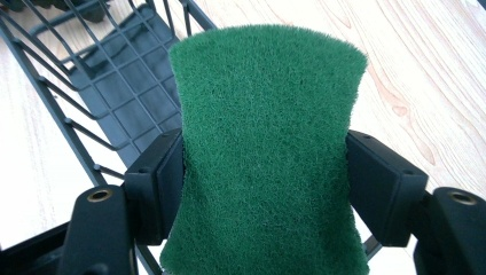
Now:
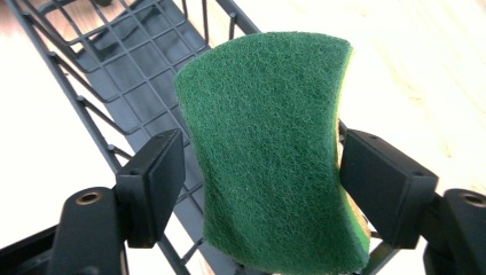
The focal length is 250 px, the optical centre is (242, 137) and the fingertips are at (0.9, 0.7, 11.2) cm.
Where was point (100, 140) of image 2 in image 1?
[86, 160]
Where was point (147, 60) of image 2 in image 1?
[136, 76]
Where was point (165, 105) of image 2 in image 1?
[153, 121]
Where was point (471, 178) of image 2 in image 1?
[455, 182]
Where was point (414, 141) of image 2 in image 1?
[399, 148]
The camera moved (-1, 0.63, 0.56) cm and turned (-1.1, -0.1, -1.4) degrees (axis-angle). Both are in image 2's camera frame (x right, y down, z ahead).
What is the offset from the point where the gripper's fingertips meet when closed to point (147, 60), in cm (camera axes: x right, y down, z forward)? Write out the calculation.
Same point in image 1: (136, 76)
Lens distortion: small
With the camera's turn undone = (136, 76) rotated by (1.1, 0.1, 1.4) degrees = (138, 68)
Parallax in x = 138 - 147 = -9 px, too small to triangulate
Depth ≈ 19.8 cm
Right of the camera = (x - centre x) × depth / focal length = (147 - 242) × 19.8 / 250 = -7.5 cm
Down from the camera = (y - centre y) × depth / focal length = (60 - 137) × 19.8 / 250 = -6.1 cm
From the fingertips = (right, down, depth) - fingertips = (-7.5, -6.1, 19.8) - (0.9, 0.7, 11.2) = (-8.4, -6.8, 8.6) cm
Between the fingers? no
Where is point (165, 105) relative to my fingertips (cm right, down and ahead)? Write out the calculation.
Same point in image 1: (153, 121)
Lens distortion: small
With the camera's turn undone = (153, 121) rotated by (1.1, 0.1, 1.4) degrees = (154, 114)
Parallax in x = 154 - 165 = -11 px
Pixels from centre = 154 - 242 = -88 px
Depth = (focal length × move right - pixels from centre × move ahead) / parallax = (250 × (-1) - (-88) × 0.56) / (-11) = (-250 - (-49.28)) / (-11) = -200.72 / (-11) = 18.2 cm
Right of the camera = (x - centre x) × depth / focal length = (165 - 242) × 18.2 / 250 = -5.6 cm
Down from the camera = (y - centre y) × depth / focal length = (105 - 137) × 18.2 / 250 = -2.3 cm
From the fingertips = (right, down, depth) - fingertips = (-5.6, -2.3, 18.2) - (0.9, 0.7, 11.2) = (-6.5, -3.0, 7.0) cm
Between the fingers? no
